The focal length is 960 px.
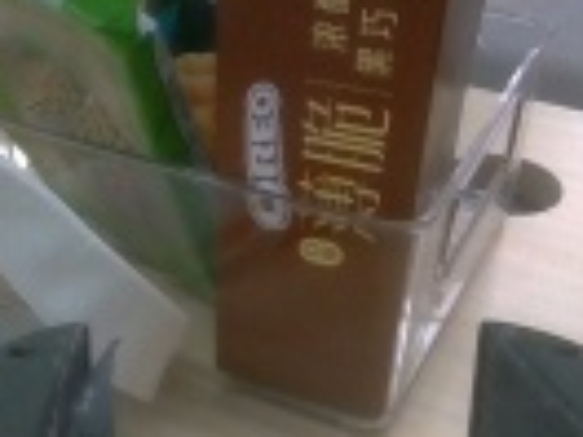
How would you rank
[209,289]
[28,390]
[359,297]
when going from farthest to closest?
[209,289] → [359,297] → [28,390]

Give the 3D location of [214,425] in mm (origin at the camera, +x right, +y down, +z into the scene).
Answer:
(-24, 64, 290)

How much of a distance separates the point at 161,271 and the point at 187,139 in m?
0.044

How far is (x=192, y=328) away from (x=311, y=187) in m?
0.075

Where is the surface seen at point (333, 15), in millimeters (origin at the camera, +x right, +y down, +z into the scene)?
(9, -45, 225)

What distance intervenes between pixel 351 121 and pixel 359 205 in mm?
23

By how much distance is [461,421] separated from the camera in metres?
0.299

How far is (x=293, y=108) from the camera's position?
240mm

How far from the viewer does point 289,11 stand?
0.228m

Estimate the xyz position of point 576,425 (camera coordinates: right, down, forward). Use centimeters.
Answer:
(2.3, 1.7, 8.1)

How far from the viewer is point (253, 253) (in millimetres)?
267

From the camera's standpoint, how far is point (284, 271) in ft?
0.875

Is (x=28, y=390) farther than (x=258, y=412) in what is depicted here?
No

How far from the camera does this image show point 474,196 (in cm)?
32.1

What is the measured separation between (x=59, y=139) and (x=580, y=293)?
0.196 m

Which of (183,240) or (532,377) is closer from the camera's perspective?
(532,377)

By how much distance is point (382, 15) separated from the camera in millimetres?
222

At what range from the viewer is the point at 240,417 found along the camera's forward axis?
294mm

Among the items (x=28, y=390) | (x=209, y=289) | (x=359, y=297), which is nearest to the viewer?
(x=28, y=390)

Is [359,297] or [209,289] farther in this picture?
[209,289]

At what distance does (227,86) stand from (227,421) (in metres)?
0.107

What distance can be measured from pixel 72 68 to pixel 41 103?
0.036 meters

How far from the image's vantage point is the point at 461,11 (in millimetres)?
234
